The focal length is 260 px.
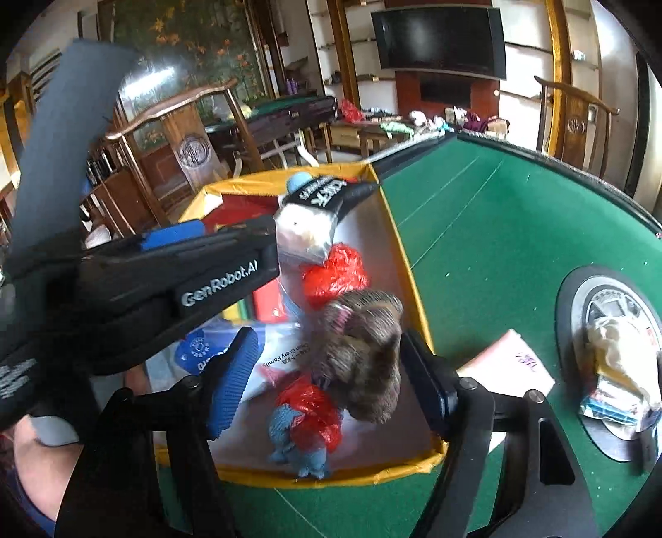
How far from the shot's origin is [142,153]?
6.144 feet

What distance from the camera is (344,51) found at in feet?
6.44

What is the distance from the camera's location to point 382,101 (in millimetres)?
2230

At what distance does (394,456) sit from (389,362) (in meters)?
0.05

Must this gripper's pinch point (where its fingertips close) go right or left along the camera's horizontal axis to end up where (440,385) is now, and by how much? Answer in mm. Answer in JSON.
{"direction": "right", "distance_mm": 36}

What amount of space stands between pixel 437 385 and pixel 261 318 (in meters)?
0.12

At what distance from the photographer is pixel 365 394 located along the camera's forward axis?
11.2 cm

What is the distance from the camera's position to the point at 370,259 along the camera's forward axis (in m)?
0.22

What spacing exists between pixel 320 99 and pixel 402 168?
1555 mm

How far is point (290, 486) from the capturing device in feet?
0.29

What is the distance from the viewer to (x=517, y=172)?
0.34 meters

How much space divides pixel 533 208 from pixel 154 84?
304.0 centimetres

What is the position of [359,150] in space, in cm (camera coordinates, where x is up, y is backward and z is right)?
(119.7, -234.1, 31.2)

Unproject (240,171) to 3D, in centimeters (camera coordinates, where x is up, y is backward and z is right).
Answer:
(87.6, -204.3, -77.1)

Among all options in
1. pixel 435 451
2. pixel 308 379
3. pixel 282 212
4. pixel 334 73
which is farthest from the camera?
pixel 334 73

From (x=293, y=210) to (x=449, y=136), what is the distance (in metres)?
0.49

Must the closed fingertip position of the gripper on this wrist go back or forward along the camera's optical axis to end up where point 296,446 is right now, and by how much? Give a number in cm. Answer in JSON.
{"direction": "back", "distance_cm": 2.8}

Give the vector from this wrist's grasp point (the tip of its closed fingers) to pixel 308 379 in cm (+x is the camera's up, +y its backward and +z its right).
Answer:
(-2.3, -0.1, -1.2)

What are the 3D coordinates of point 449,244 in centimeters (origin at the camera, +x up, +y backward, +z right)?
(2.7, -23.9, 12.5)

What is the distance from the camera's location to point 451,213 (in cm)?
27.7

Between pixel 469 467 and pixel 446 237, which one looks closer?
pixel 469 467

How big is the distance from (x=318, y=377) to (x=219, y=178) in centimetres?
70.8

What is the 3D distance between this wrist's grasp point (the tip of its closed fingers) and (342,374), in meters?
0.02

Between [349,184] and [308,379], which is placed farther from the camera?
[349,184]

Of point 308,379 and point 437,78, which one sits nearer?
point 308,379

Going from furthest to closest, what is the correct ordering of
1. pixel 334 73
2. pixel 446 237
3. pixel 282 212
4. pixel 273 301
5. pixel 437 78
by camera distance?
1. pixel 334 73
2. pixel 437 78
3. pixel 446 237
4. pixel 282 212
5. pixel 273 301

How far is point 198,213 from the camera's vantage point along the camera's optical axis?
0.944ft
